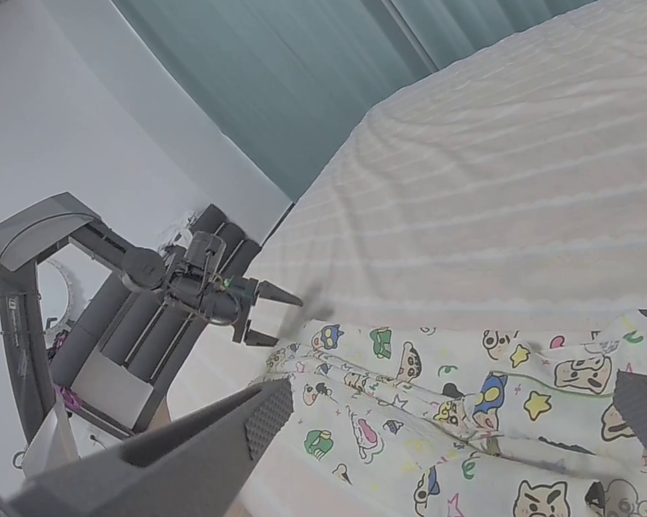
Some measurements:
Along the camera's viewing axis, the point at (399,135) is 0.97 meters out.
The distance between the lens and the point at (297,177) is 2.54 meters.
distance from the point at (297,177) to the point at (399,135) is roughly 1.64 meters
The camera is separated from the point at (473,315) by 0.36 meters.
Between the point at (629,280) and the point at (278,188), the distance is 2.65 meters.
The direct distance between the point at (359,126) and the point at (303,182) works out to 1.17 meters.
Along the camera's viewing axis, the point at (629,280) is 0.23 meters out.
